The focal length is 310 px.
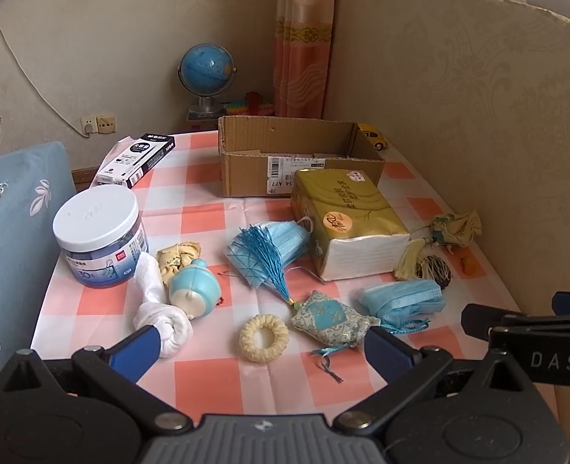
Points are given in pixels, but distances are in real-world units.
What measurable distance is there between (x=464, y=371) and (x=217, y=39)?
136.6cm

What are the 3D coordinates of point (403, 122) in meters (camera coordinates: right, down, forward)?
(0.245, -0.226, 0.584)

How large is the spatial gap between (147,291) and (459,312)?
32.7cm

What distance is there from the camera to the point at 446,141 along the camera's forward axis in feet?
1.533

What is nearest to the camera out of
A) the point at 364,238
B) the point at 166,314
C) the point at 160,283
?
the point at 166,314

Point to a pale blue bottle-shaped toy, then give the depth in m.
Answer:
(195,287), 0.253 m

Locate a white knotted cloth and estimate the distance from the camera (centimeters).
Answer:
[159, 308], 24.2 centimeters

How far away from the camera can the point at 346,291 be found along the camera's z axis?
32.1 cm

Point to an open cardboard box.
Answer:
(296, 157)

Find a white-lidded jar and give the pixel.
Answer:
[101, 235]

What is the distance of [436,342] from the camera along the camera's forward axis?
0.909ft

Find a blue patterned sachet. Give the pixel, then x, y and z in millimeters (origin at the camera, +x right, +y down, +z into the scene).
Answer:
(328, 318), at (39, 76, 272)

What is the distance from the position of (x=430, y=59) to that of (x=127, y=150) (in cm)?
56.1

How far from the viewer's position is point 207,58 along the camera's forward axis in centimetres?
99.0

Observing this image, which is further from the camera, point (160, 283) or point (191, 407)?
point (160, 283)

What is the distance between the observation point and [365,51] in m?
0.685

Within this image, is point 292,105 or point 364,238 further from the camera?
point 292,105

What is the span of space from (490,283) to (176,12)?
52.78 inches

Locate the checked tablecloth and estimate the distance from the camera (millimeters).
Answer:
(208,384), 228 millimeters

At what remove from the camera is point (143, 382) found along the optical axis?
22.1 cm

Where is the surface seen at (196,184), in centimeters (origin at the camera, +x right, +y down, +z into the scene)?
(-13.0, -7.1, 44.7)

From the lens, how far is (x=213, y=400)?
0.218 metres

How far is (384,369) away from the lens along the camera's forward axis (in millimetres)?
112
